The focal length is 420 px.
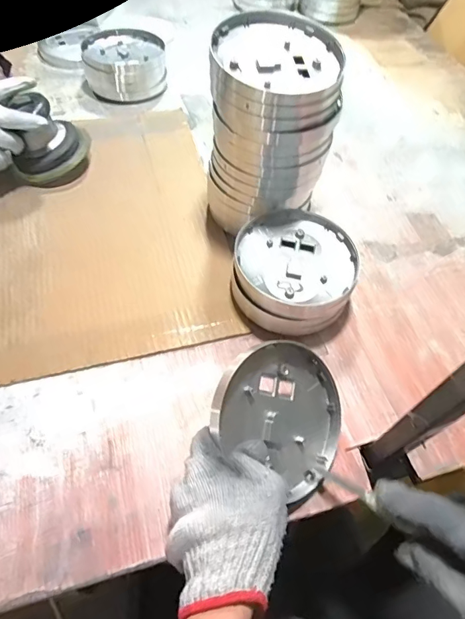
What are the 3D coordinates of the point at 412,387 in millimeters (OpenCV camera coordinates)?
(191, 83, 451)

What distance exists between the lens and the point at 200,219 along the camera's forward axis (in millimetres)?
565

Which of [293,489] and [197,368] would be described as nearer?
[293,489]

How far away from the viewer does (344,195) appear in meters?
0.61

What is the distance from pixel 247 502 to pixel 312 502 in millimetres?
106

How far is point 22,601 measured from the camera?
332mm

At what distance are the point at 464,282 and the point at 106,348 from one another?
1.460 ft

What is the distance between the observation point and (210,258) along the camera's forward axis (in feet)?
1.74

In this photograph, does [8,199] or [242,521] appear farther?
[8,199]

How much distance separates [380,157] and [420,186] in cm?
8.8

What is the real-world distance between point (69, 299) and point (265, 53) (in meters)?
0.34

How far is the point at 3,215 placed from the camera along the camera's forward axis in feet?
1.79

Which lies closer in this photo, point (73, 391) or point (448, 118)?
point (73, 391)

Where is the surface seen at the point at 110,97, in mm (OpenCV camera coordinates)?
(-205, -358, 716)

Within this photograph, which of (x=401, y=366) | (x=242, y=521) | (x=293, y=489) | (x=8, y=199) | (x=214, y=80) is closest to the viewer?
(x=242, y=521)

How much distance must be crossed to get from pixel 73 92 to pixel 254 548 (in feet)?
2.40

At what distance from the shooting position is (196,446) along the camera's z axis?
340 mm

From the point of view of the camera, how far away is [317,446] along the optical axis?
40.4 centimetres

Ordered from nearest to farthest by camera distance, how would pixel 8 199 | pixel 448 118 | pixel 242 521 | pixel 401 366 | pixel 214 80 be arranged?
pixel 242 521, pixel 214 80, pixel 401 366, pixel 8 199, pixel 448 118

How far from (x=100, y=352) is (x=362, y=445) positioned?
28.4 cm

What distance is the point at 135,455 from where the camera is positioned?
1.304 ft

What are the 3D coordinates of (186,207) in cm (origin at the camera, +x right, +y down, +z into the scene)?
(-6.3, -13.9, 57.7)

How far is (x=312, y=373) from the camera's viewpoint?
0.41 m
